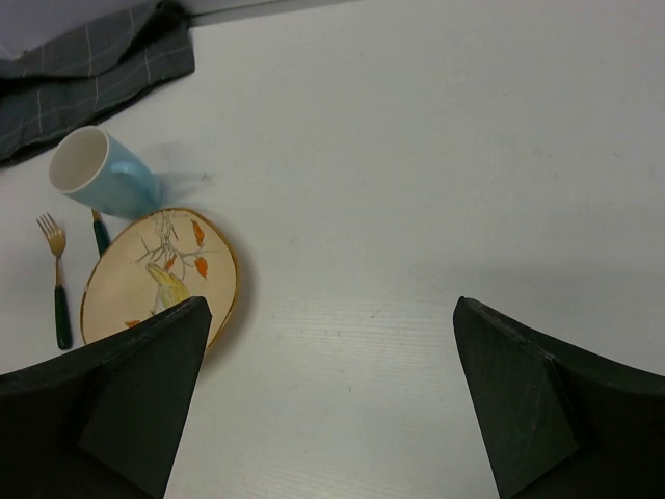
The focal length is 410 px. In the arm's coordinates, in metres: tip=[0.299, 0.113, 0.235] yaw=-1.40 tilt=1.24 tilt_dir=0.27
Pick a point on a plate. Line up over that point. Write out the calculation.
Plate: pixel (171, 257)
Where the gripper would land: (411, 363)
Gap right in the picture ≈ -0.261 m
Gap up in the picture ≈ 0.124 m
Picture right, in the arm's axes = (cos(yaw), sin(yaw)) = (cos(-1.40), sin(-1.40)) = (0.170, -0.985)
Picture up, in the arm's axes = (-sin(yaw), cos(yaw)) = (0.985, 0.170)
Move = gap right × picture right + gap up × picture up = -0.261 × (0.170, -0.985) + 0.124 × (0.985, 0.170) = (0.078, 0.278) m
Target = tip + move = (0.299, 0.113) + (0.078, 0.278) = (0.377, 0.391) m
Distance to move = √(0.078² + 0.278²) = 0.289 m
Lined up to begin with (within 0.02 m)? 0.289 ≥ 0.02, so no
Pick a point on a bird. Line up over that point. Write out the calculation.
Bird: pixel (171, 290)
Where the gripper would land: (411, 363)
Gap right in the picture ≈ -0.255 m
Gap up in the picture ≈ 0.083 m
Picture right, in the arm's axes = (cos(yaw), sin(yaw)) = (cos(-1.40), sin(-1.40)) = (0.170, -0.985)
Picture up, in the arm's axes = (-sin(yaw), cos(yaw)) = (0.985, 0.170)
Move = gap right × picture right + gap up × picture up = -0.255 × (0.170, -0.985) + 0.083 × (0.985, 0.170) = (0.038, 0.265) m
Target = tip + move = (0.299, 0.113) + (0.038, 0.265) = (0.337, 0.378) m
Distance to move = √(0.038² + 0.265²) = 0.268 m
Lined up to begin with (within 0.02 m)? 0.268 ≥ 0.02, so no
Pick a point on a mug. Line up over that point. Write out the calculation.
Mug: pixel (109, 176)
Where the gripper would land: (411, 363)
Gap right in the picture ≈ -0.285 m
Gap up in the picture ≈ 0.188 m
Picture right, in the arm's axes = (cos(yaw), sin(yaw)) = (cos(-1.40), sin(-1.40)) = (0.170, -0.985)
Picture up, in the arm's axes = (-sin(yaw), cos(yaw)) = (0.985, 0.170)
Move = gap right × picture right + gap up × picture up = -0.285 × (0.170, -0.985) + 0.188 × (0.985, 0.170) = (0.137, 0.313) m
Target = tip + move = (0.299, 0.113) + (0.137, 0.313) = (0.436, 0.426) m
Distance to move = √(0.137² + 0.313²) = 0.342 m
Lined up to begin with (within 0.02 m)? 0.342 ≥ 0.02, so no
